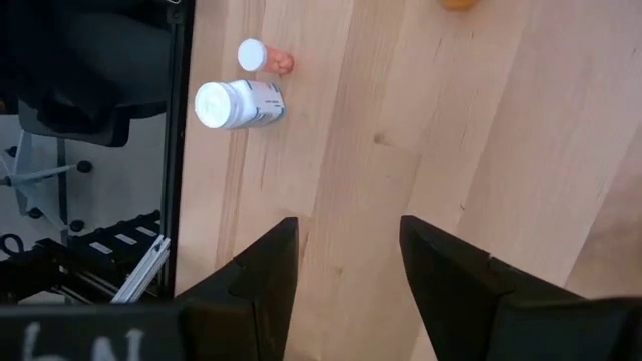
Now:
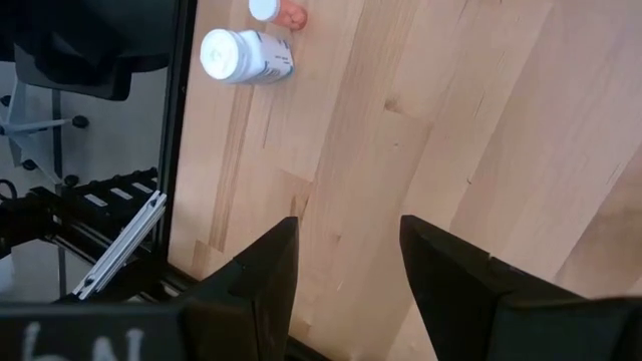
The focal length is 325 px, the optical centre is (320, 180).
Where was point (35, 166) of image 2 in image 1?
[41, 214]
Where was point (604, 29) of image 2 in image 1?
[571, 57]
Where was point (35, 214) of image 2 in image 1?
[41, 265]
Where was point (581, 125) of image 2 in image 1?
[563, 146]
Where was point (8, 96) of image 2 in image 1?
[15, 147]
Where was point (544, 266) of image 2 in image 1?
hidden
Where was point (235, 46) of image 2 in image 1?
[227, 97]
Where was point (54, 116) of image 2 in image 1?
[59, 164]
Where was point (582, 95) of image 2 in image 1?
[560, 118]
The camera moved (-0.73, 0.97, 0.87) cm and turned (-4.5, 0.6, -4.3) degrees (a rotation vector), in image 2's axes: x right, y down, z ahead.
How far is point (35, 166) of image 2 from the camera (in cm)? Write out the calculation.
Match in image 1: (41, 214)
Lens distortion: small
With the camera's turn undone = (41, 214) rotated by (4.5, -0.6, 4.3) degrees = (35, 167)
Parallax in y = 167 − 166 = 1 px, too small to triangulate
Depth by eye ≈ 180.0 cm
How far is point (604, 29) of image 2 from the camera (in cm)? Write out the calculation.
Match in image 1: (571, 57)
Lens distortion: small
With the camera's turn undone = (571, 57) rotated by (4.5, -0.6, 4.3) degrees = (583, 48)
Parallax in x = 583 − 604 = -21 px
Pixels from centre = 583 − 320 = 263 px
Depth = (focal length × move right − pixels from centre × move ahead) / parallax = (325 × (-0.73) − 263 × 0.87) / (-21) = (-237.25 − 228.81) / (-21) = -466.06 / (-21) = 22.2 cm
